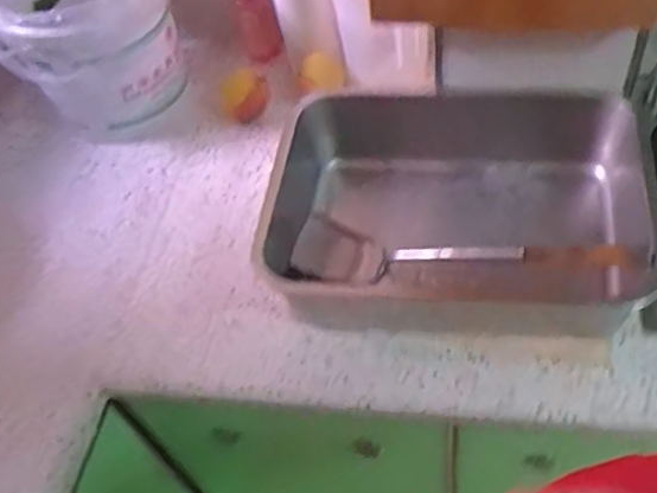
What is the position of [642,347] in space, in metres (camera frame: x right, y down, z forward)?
(0.310, 0.100, 0.657)

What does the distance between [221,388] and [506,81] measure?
45.9 cm

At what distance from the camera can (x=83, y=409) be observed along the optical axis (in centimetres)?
70.7

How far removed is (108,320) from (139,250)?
0.092 metres

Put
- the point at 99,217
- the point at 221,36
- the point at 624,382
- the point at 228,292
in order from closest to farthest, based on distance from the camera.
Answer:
the point at 624,382
the point at 228,292
the point at 99,217
the point at 221,36

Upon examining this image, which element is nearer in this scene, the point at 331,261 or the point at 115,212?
the point at 331,261

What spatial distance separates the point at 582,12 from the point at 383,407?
1.437 feet

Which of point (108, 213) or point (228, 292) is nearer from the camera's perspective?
point (228, 292)

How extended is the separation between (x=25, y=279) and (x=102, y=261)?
0.288 feet

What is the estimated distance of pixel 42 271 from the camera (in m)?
0.819

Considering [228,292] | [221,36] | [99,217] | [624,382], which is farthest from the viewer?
[221,36]

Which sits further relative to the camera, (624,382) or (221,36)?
(221,36)

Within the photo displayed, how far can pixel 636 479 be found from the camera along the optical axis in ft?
1.196

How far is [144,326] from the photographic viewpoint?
76.1 cm

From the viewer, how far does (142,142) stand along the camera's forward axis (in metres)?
0.923

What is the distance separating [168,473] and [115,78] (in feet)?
1.624

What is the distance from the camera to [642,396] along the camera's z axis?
0.630m

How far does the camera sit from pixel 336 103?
2.660 ft

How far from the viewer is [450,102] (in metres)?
0.815

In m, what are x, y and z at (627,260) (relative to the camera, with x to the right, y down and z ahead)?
(0.277, 0.012, 0.621)

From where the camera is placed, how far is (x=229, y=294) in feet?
2.530

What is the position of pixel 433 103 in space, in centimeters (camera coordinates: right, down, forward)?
(12.5, -16.9, 82.1)

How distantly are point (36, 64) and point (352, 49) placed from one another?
0.384 metres
